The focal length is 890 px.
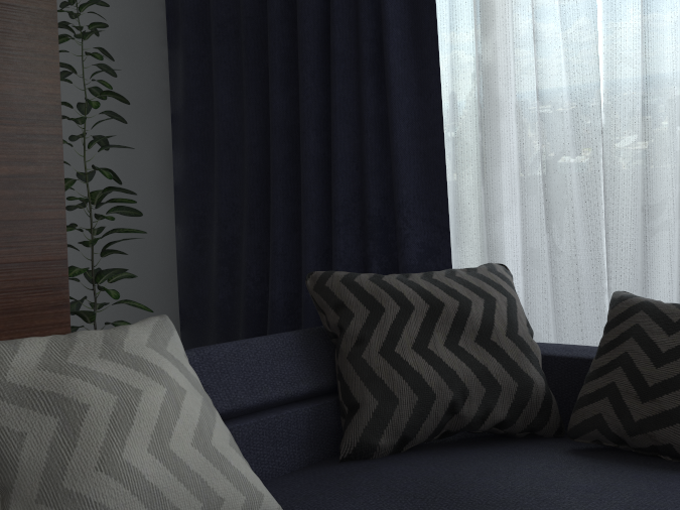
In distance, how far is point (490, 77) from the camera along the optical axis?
10.2 feet

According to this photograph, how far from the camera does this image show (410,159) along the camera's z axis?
3.32 meters

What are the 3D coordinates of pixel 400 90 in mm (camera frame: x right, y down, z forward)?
(228, -620, 3322)

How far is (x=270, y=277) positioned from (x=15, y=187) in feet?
4.50

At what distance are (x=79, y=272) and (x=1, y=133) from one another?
0.77m

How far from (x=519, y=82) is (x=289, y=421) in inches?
61.9

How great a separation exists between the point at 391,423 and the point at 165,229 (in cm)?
247

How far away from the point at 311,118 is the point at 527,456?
1.97 metres

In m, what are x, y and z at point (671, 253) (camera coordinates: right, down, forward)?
(1.04, 0.00, 2.75)

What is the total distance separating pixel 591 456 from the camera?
78.3 inches

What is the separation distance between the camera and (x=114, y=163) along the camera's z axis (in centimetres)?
408

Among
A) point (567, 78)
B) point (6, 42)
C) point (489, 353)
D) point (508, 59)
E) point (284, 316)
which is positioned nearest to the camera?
point (489, 353)

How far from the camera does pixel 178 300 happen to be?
434cm

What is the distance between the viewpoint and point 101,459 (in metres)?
1.45

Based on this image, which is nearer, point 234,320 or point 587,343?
point 587,343

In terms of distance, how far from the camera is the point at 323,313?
7.41ft

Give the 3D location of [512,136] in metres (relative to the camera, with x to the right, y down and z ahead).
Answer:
(0.61, -0.42, 3.14)

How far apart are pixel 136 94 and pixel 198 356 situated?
246 centimetres

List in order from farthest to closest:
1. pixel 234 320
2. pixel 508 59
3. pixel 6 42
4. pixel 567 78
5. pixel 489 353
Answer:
1. pixel 234 320
2. pixel 508 59
3. pixel 567 78
4. pixel 6 42
5. pixel 489 353

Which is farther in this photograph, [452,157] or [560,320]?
[452,157]

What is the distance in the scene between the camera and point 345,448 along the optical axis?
2.07 metres

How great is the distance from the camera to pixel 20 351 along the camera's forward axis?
1.55 metres

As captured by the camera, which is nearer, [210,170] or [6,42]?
[6,42]
